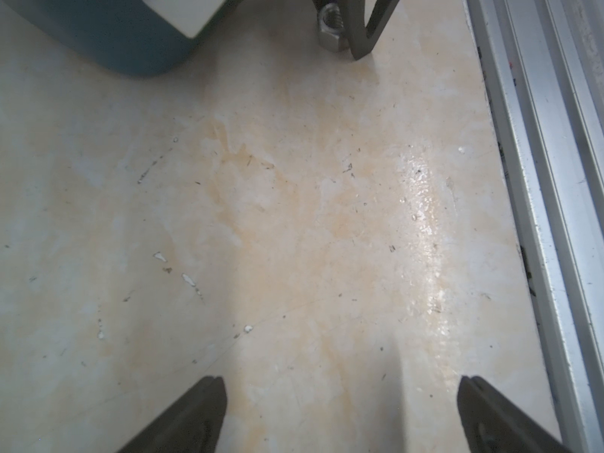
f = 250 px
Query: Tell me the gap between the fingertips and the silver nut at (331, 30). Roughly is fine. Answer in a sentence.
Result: Distance from the claw tips to the silver nut at (331, 30) is estimated at 19 cm.
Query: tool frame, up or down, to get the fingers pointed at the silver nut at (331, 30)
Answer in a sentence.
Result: In the gripper's own frame, pointing straight at the silver nut at (331, 30) requires the gripper to move up.
